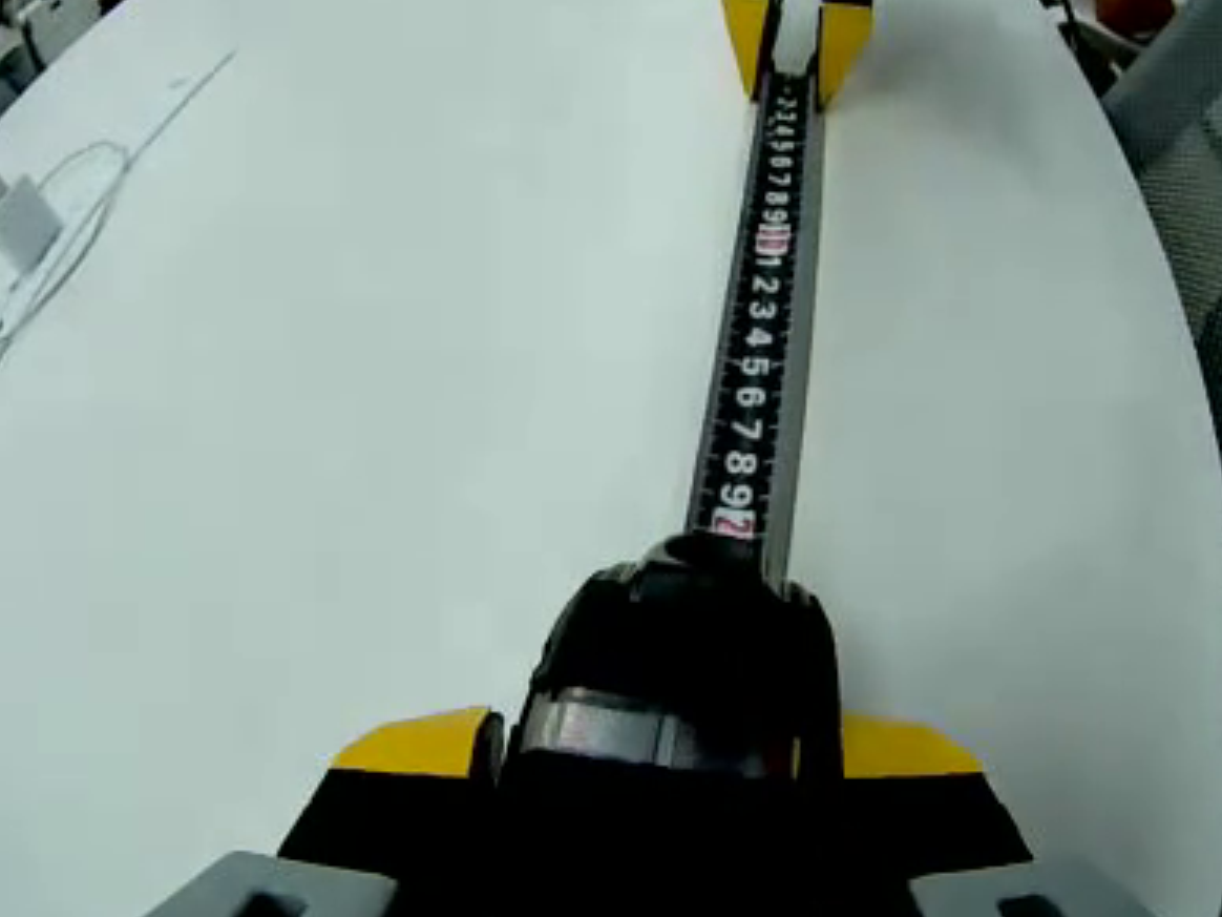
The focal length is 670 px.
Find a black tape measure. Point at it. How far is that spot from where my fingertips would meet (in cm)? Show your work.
Where the fingertips would meet: pixel (694, 723), depth ≈ 11.6 cm
Black tape measure: pixel (744, 477), depth ≈ 18.0 cm
Ahead = object depth − fingertip depth = 18.0 − 11.6 = 6.4 cm
Right of the fingertips ≈ 1.5 cm
Down from the fingertips ≈ -4.1 cm
Straight-line distance = √(ahead² + right² + down²) = √(6.4² + 1.5² + (-4.1)²) = 7.7 cm
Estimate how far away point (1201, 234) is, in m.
0.215
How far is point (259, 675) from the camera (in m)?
0.158
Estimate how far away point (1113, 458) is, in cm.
18.2
